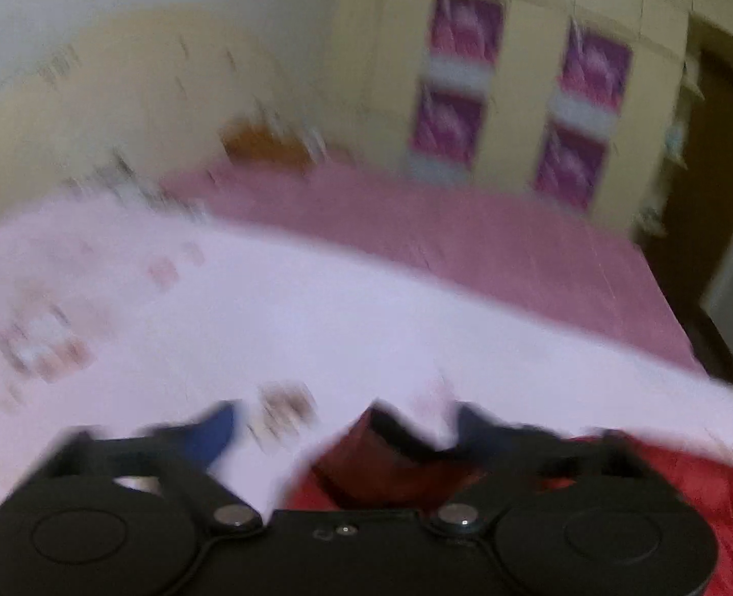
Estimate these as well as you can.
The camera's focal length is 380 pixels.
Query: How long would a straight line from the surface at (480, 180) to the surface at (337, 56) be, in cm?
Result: 110.0 centimetres
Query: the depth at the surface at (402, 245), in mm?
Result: 1120 millimetres
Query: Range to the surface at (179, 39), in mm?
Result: 912 millimetres
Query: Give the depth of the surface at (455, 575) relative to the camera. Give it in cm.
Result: 4.6 centimetres
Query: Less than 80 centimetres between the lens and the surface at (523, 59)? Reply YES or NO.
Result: NO
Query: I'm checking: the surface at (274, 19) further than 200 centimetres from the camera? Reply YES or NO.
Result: NO
